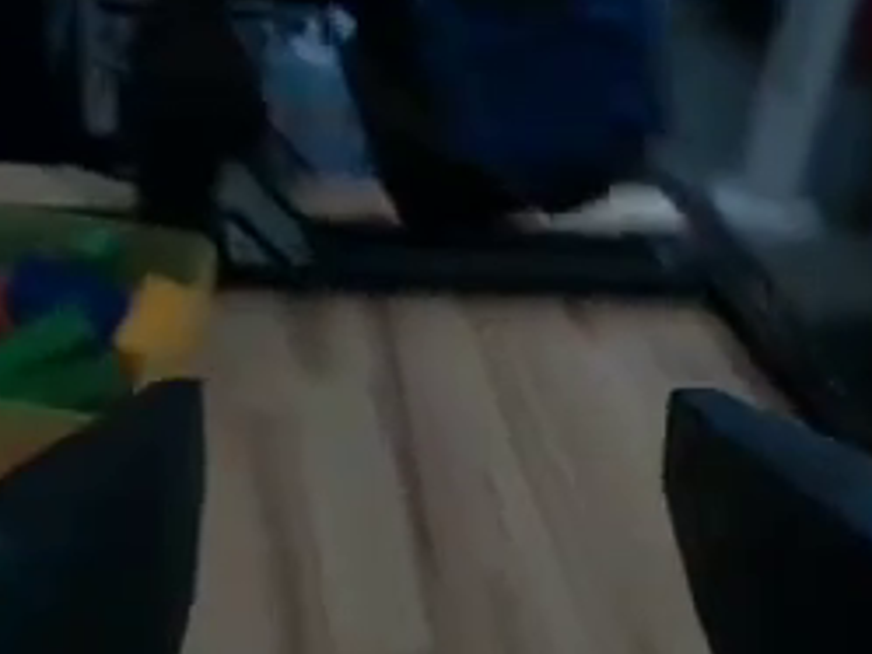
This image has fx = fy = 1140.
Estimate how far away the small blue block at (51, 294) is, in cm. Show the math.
Actual size ≈ 5.9 cm
Endpoints: (9, 286), (123, 309)
Apparent size = sqrt((123 - 9)^2 + (309 - 286)^2) = 116 px
Distance from the camera = focal length * actual size / apparent size = 1140 * 5.9 / 116 = 58.0 cm
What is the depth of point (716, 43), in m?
4.12
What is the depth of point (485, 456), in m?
0.60
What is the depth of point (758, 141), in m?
3.16
